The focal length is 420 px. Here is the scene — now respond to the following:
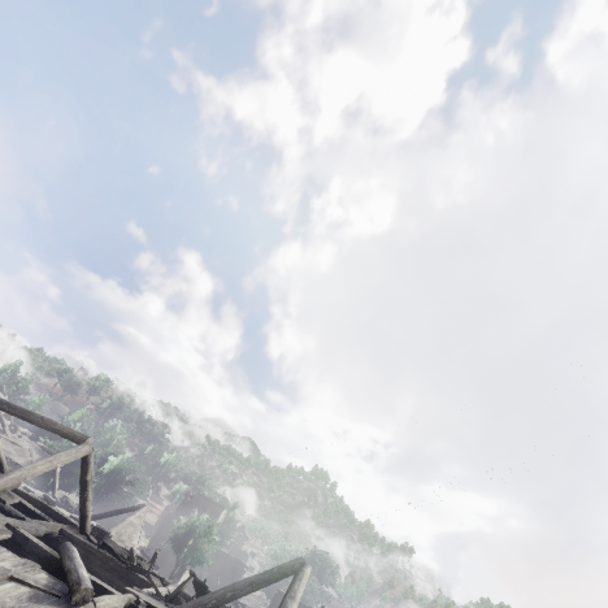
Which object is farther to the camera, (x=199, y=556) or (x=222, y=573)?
(x=222, y=573)

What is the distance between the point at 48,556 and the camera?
1225 cm

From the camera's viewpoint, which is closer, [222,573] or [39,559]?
[39,559]

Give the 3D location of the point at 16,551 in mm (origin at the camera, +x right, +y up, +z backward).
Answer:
(-8478, -7424, -12314)

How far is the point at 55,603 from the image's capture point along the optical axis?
903cm

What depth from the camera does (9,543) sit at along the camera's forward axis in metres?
12.4

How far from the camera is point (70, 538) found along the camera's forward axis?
630 inches

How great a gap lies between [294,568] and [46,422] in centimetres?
1094

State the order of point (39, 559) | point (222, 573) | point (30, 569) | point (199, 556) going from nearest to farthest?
1. point (30, 569)
2. point (39, 559)
3. point (199, 556)
4. point (222, 573)

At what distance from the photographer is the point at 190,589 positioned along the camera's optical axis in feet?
156

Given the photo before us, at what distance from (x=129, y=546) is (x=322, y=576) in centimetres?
4302

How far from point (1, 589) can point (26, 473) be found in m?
5.07

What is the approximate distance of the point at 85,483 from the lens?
54.1 ft

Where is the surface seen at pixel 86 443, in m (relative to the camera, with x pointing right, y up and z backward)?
(-8.11, -5.37, -15.77)

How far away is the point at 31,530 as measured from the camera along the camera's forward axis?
46.4 feet

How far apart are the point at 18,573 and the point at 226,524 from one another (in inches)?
2095

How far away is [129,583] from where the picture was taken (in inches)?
597

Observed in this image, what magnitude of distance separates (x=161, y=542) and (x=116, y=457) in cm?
1288

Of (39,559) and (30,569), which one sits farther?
(39,559)

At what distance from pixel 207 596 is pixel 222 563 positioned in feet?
147

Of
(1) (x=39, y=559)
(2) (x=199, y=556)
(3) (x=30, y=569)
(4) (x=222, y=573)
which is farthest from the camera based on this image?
(4) (x=222, y=573)

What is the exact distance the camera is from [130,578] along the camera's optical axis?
50.0 ft

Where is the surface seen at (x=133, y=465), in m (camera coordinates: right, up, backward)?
(-19.38, -18.87, -47.56)
